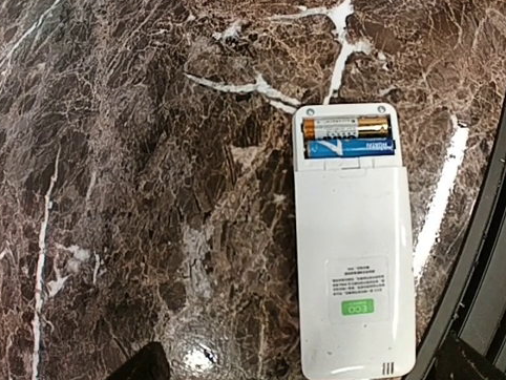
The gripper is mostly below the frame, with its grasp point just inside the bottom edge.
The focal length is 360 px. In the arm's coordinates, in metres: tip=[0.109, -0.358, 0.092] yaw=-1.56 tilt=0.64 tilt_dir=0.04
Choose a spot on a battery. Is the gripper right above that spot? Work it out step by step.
Battery: at (342, 148)
Where the gripper would land: (306, 320)
Gap right in the picture ≈ 0.019 m
Gap up in the picture ≈ 0.081 m
Picture right, in the arm's axes = (cos(yaw), sin(yaw)) = (cos(-1.56), sin(-1.56)) = (0.011, -1.000)
Picture up, in the arm's axes = (-sin(yaw), cos(yaw)) = (1.000, 0.011)
Move = gap right · picture right + gap up · picture up = 0.019 · (0.011, -1.000) + 0.081 · (1.000, 0.011) = (0.081, -0.018) m
Target = tip + move = (0.109, -0.358) + (0.081, -0.018) = (0.190, -0.376) m
Distance to move = √(0.081² + (-0.018)²) = 0.083 m
Lined up (within 0.02 m)? 0.083 ≥ 0.02, so no
